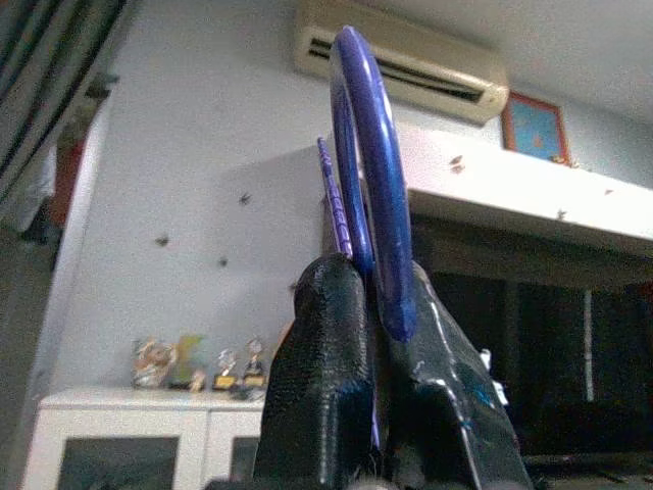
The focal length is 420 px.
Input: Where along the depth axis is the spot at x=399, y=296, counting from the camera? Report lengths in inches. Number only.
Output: 2.6
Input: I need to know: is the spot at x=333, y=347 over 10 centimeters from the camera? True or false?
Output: False.
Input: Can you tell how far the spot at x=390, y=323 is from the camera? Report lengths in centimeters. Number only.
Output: 6.7
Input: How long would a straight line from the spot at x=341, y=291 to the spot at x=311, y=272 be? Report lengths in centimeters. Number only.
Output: 1.1
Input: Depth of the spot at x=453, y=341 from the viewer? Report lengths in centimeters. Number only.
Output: 6.6
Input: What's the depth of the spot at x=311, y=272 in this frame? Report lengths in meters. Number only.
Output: 0.080
